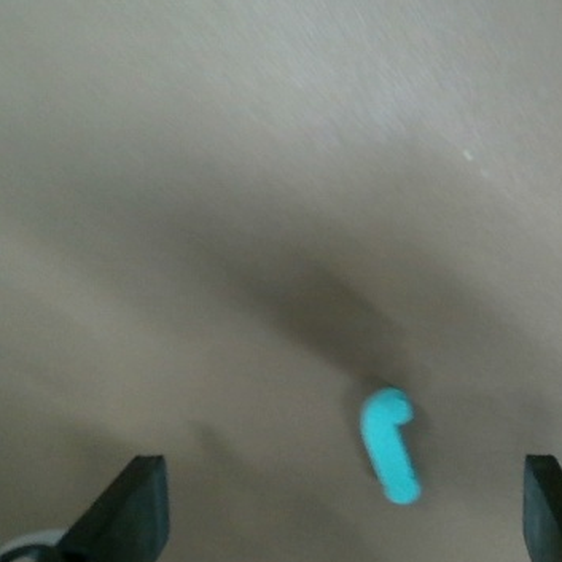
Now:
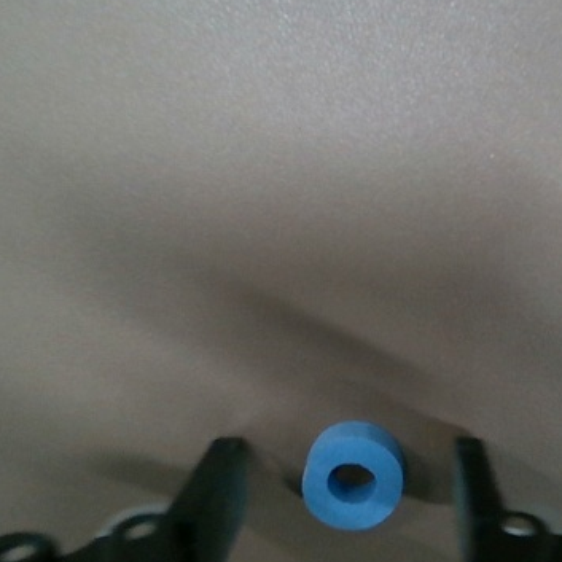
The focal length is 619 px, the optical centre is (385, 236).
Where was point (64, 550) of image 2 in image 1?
on the gripper
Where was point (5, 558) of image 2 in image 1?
on the gripper
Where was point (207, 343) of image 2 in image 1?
out of view
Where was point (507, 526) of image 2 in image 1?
on the gripper
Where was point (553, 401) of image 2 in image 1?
out of view
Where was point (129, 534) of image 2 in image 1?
on the gripper
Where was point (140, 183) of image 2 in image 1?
out of view
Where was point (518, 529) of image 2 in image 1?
on the gripper
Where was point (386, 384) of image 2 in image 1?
out of view
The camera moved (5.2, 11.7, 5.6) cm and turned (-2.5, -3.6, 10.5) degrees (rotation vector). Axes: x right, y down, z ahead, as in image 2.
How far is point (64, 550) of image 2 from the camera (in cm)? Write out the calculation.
In image 1: it moves with the camera, so can't triangulate
Depth by eye ≈ 15.8 cm
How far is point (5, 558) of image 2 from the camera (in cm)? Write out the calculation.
In image 1: it moves with the camera, so can't triangulate
Depth by eye ≈ 10.3 cm
